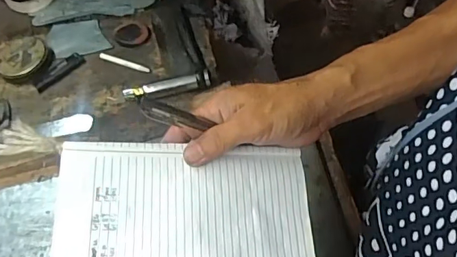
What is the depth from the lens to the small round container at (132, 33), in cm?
73.1
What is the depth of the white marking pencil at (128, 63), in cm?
69.7
